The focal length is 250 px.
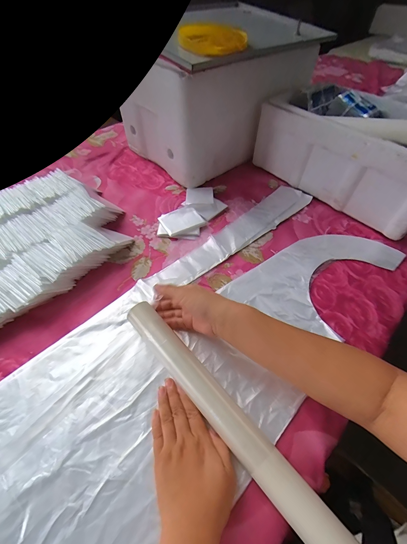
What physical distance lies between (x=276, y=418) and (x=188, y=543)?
0.157 meters

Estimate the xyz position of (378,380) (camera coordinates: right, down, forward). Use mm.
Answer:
(185, 115, 264)

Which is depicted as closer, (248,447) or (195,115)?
(248,447)

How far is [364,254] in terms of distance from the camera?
0.489 metres

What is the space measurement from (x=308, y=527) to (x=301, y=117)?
62.4 cm

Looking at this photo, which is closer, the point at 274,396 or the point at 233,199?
the point at 274,396

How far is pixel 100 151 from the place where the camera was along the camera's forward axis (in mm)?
698

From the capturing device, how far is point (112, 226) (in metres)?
0.529

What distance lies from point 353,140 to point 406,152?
0.087 m

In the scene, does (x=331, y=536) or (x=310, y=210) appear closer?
(x=331, y=536)

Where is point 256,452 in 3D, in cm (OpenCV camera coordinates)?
(5.8, 19.8, 27.5)

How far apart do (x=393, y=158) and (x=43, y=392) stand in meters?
0.654

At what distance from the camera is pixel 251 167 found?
2.152ft

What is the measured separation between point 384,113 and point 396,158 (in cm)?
24.8

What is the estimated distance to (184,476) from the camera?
0.259 m

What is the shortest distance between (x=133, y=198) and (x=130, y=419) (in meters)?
0.454

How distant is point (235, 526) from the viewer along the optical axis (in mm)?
261

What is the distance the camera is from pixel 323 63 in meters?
1.217

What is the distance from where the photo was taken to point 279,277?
452 mm

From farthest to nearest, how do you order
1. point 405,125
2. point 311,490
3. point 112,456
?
point 405,125
point 112,456
point 311,490

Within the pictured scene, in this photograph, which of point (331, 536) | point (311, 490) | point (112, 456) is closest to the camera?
point (331, 536)

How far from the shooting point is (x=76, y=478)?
282 millimetres

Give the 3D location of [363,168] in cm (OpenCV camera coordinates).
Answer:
(30.3, -19.5, 47.2)
